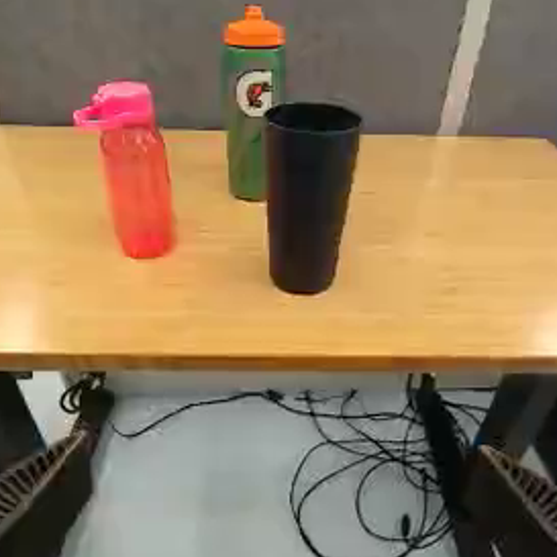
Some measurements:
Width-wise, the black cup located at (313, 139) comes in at 7 centimetres.
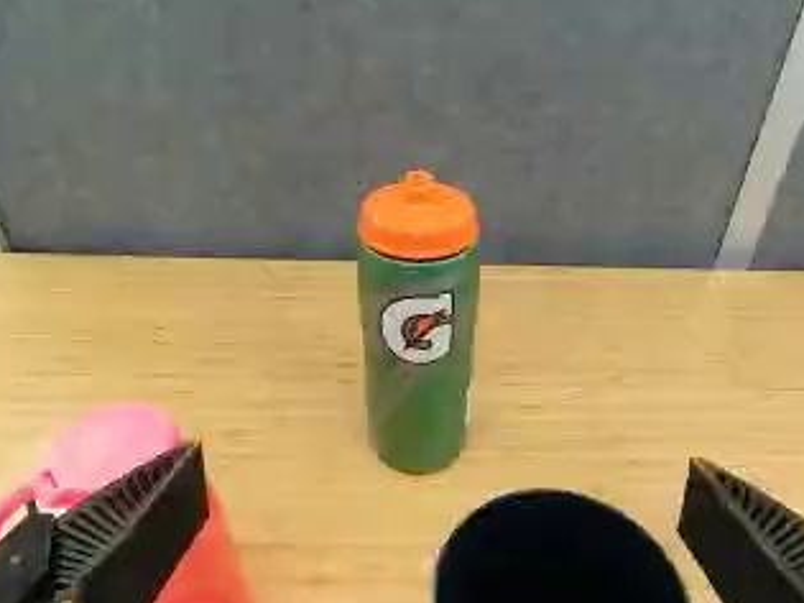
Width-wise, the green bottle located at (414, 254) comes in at 7 centimetres.
